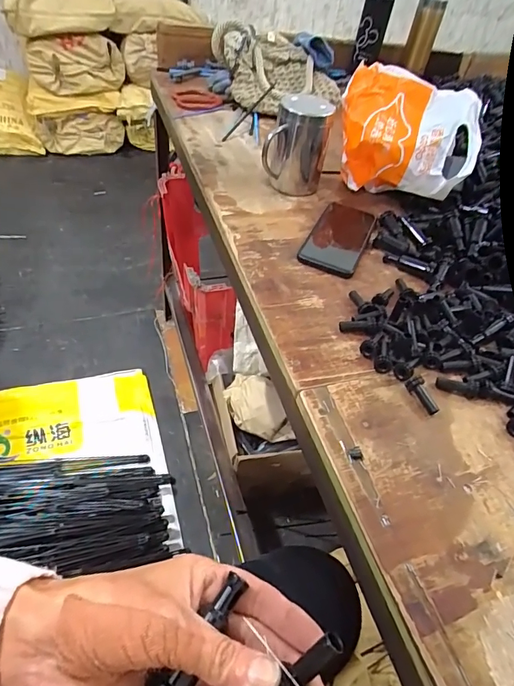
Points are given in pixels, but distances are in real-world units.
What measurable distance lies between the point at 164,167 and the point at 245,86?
0.278m

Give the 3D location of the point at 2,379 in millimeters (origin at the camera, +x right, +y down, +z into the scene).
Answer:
(-726, 103, 1226)

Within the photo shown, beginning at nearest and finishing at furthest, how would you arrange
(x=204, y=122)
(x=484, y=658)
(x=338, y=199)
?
(x=484, y=658)
(x=338, y=199)
(x=204, y=122)

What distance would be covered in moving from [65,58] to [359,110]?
1.755 metres

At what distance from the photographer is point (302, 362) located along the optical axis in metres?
0.432

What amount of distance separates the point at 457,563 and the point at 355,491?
0.086 metres

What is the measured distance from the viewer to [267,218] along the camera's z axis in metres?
0.604

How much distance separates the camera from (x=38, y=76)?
1.817m

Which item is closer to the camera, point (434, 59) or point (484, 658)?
point (484, 658)

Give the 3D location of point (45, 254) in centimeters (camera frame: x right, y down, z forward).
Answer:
(-78.9, -32.8, 160.4)

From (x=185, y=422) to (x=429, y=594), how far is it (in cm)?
97.0

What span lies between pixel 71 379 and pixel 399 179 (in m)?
1.042

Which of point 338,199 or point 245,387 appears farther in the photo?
point 245,387

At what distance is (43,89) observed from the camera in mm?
1869

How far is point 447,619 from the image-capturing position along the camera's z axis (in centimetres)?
29.2

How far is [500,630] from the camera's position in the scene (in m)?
0.291

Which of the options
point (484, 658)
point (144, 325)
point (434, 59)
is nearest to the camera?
point (484, 658)

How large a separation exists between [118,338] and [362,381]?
109.3 cm

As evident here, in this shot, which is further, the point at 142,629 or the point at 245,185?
the point at 245,185

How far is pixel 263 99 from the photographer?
82.6 centimetres

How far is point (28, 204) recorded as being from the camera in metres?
1.720

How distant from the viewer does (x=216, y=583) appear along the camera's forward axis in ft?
0.799

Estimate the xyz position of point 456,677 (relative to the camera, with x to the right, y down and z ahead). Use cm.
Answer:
(12.5, 20.9, 27.0)
